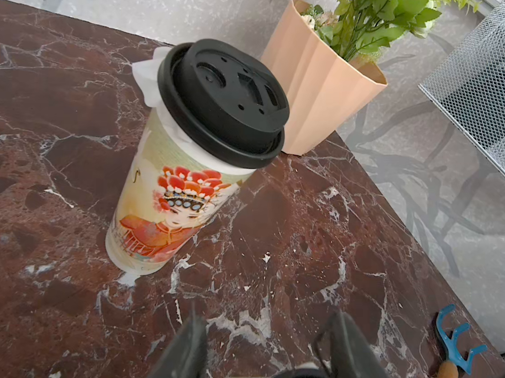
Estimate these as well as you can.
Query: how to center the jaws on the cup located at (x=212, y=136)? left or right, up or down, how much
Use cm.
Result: 2.8 left, 2.5 up
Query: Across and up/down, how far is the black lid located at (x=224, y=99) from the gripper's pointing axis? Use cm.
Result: 2.3 left, 3.9 up
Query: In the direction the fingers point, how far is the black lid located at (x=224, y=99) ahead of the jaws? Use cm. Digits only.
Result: 10.3
